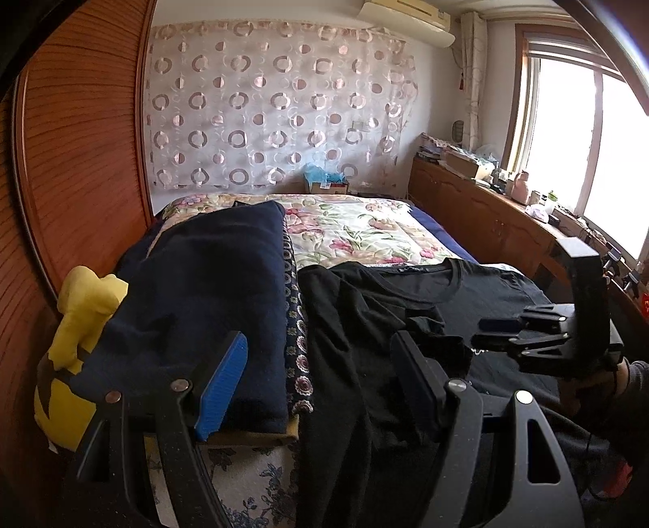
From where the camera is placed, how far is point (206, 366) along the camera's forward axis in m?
0.082

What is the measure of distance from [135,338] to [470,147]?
2.449 meters

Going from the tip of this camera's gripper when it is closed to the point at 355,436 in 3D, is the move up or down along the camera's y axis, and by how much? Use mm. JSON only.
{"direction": "down", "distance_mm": 99}

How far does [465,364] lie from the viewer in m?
0.225

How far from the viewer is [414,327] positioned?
10.69 inches

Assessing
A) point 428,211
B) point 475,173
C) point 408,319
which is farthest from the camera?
point 428,211

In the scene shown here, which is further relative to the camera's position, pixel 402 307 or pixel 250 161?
pixel 250 161

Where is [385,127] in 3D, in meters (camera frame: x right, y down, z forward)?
(0.577, -1.260, 1.845)

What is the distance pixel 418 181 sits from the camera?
2.091 m

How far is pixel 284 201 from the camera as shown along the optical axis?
4.261 ft

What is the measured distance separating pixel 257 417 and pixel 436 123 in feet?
8.596

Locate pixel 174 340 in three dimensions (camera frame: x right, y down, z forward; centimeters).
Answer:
(-10.4, 4.8, 15.8)

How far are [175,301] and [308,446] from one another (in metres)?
0.162

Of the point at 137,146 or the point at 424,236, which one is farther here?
the point at 424,236

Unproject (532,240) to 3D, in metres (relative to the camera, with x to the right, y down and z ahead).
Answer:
(1.299, -0.207, 1.103)

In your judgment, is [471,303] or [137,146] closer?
[471,303]

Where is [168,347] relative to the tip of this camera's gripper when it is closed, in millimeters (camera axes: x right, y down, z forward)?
(-107, 17, 23)

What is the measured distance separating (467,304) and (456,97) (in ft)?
8.174

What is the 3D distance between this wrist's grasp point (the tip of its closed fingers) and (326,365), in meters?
0.116

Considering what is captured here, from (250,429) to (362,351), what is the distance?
15.1 cm

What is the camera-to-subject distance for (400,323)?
0.284m

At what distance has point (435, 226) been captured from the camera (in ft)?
4.313

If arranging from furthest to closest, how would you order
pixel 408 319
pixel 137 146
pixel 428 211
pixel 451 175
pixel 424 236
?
pixel 428 211 > pixel 451 175 > pixel 424 236 > pixel 137 146 > pixel 408 319

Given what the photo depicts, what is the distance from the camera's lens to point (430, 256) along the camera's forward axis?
1.014 metres

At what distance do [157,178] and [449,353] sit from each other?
7.166ft

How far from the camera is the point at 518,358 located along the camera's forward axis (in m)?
0.155

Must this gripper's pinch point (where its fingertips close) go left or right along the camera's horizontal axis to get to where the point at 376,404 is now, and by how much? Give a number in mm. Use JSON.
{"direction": "right", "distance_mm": 53}
